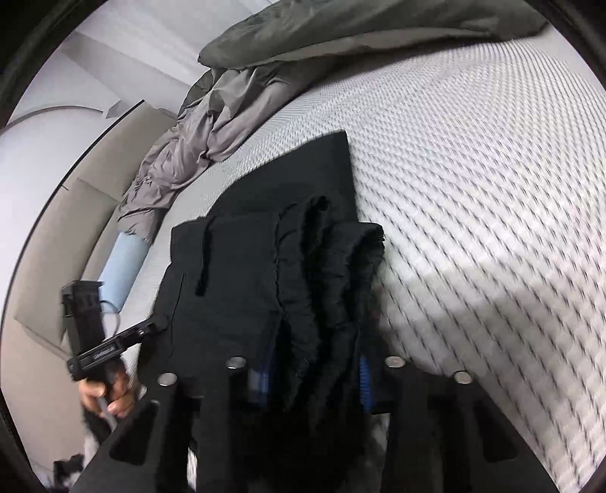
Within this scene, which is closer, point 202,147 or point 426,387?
point 426,387

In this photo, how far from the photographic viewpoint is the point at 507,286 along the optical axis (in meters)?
0.081

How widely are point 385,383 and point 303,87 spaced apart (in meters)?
0.609

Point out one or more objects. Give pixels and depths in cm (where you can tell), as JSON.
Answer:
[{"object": "beige headboard", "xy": [57, 243]}, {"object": "light blue pillow", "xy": [123, 266], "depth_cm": 75.9}, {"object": "pants", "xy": [246, 273]}]

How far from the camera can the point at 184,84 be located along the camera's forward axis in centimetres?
120.7

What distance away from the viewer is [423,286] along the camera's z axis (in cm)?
11.3

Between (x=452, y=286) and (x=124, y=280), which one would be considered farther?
(x=124, y=280)

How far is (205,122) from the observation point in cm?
54.9

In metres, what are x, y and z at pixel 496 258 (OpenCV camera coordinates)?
(0.095, -0.001, 0.091)

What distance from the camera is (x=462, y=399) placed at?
5.7 cm

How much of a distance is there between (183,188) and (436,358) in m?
0.935

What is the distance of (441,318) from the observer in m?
0.099

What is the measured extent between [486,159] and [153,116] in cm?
221.9

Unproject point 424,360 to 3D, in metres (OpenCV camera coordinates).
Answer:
(0.054, 0.048, 0.095)

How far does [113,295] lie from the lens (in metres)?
0.697

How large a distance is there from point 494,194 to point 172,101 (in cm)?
220.3

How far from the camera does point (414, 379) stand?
0.070m

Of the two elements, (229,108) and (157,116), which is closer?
(229,108)
